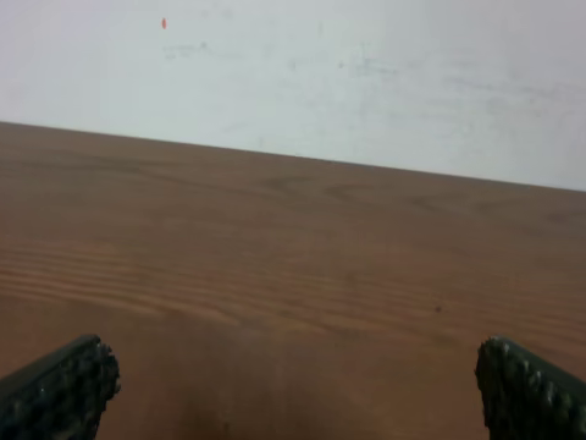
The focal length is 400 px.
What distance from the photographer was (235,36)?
53.2 cm

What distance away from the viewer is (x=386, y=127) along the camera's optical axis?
59.0 centimetres

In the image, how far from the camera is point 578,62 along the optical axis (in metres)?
0.536

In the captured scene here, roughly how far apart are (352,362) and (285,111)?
1.289 ft

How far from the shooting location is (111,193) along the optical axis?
0.462m

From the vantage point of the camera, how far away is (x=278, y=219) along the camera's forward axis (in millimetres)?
456

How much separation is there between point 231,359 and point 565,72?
22.95 inches

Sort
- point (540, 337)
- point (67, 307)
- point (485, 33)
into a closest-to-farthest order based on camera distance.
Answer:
point (67, 307)
point (540, 337)
point (485, 33)

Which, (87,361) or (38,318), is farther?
(38,318)

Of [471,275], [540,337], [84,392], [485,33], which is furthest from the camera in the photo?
[485,33]

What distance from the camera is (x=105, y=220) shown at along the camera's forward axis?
1.365 feet

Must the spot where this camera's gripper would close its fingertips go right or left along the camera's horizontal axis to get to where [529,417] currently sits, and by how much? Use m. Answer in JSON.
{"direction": "right", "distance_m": 0.047}

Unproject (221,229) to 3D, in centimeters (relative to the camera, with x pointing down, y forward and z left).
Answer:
(1.0, 42.6, 7.6)

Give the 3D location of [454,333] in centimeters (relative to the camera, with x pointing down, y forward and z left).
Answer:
(9.6, 33.2, -13.7)

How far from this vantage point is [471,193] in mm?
570

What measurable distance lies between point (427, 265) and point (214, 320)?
0.740ft

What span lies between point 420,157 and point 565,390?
1.895 ft

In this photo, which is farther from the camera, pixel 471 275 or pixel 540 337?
pixel 471 275

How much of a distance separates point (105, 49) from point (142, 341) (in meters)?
0.435

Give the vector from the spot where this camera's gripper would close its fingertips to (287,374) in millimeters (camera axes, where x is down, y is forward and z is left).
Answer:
(76, 187, 4)

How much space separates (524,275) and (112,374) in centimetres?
43.0

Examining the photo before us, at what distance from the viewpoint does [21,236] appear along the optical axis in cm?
37.8

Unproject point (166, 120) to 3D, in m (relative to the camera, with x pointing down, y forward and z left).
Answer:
(-0.148, 0.591, 0.188)

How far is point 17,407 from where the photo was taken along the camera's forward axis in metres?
0.064

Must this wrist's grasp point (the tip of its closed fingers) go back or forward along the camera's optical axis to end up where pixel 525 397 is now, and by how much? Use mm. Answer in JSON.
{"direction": "back", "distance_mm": 18}

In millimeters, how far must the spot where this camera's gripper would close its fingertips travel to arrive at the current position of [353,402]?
200

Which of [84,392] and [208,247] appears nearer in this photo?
[84,392]
